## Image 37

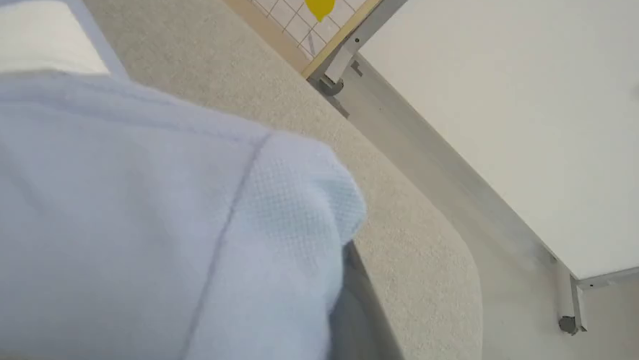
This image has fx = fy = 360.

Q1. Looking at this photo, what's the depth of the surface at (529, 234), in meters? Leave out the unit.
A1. 1.284

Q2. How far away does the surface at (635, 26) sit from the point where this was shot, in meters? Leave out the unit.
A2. 0.765

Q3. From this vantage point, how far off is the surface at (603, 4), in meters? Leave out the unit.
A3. 0.762

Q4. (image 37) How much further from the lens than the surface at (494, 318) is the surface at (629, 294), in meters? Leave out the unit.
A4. 0.723

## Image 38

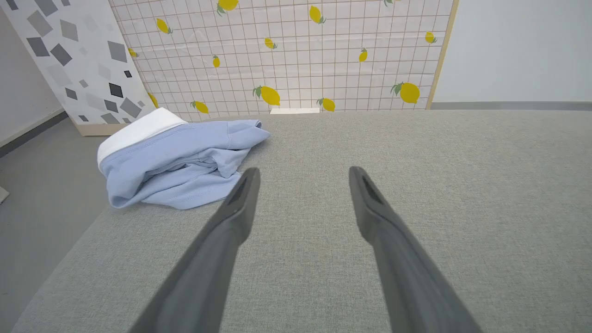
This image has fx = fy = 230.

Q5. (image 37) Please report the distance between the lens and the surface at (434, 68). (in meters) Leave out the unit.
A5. 0.983

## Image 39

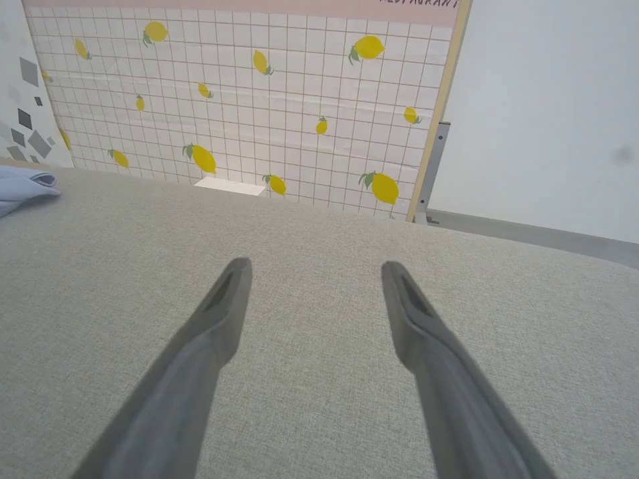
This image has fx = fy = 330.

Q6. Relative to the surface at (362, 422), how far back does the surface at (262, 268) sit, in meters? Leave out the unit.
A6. 0.124

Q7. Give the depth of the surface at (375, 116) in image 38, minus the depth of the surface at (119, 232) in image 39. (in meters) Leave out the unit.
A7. 0.074

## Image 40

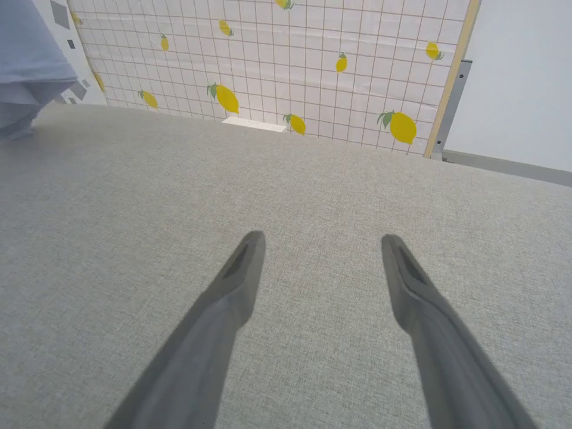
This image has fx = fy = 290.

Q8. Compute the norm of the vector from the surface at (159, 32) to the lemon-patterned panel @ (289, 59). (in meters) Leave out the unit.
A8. 0.446

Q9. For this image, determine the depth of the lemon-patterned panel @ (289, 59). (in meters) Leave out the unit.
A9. 0.860

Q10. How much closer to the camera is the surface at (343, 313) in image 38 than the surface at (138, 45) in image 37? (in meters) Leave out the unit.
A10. 0.054

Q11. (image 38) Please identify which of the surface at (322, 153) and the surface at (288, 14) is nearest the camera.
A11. surface at (322, 153)

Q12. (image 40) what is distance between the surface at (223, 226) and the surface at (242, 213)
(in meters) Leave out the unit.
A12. 0.024

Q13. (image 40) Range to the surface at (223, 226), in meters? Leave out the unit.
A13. 0.283

